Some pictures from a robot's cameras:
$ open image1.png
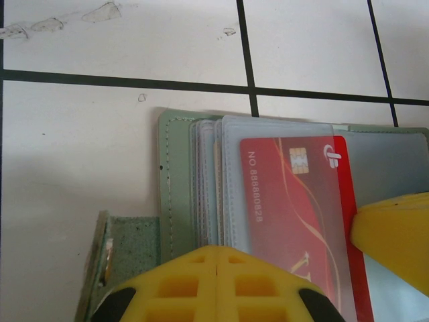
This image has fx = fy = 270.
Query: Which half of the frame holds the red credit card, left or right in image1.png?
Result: Right
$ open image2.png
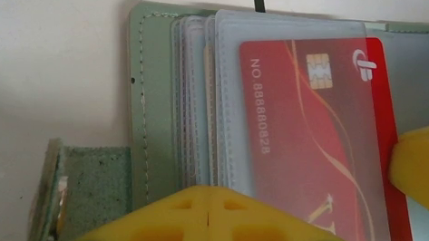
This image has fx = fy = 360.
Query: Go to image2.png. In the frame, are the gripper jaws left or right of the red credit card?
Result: Left
